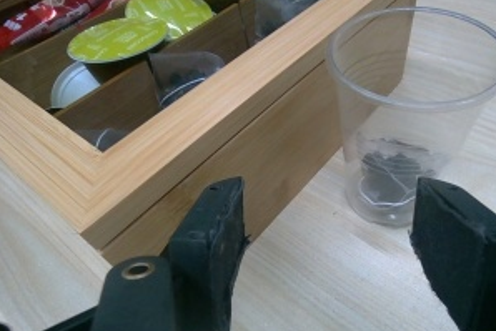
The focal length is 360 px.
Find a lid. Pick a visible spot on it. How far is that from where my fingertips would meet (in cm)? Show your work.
Where the fingertips would meet: pixel (325, 200), depth ≈ 11.2 cm
Lid: pixel (120, 39), depth ≈ 18.8 cm
Ahead = object depth - fingertip depth = 18.8 - 11.2 = 7.6 cm
Right of the fingertips ≈ -10.1 cm
Down from the fingertips ≈ -8.0 cm
Distance = √(ahead² + right² + down²) = √(7.6² + (-10.1)² + (-8.0)²) = 15.0 cm
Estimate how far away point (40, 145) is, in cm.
13.2
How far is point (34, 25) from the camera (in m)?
0.219
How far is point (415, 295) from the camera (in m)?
0.175
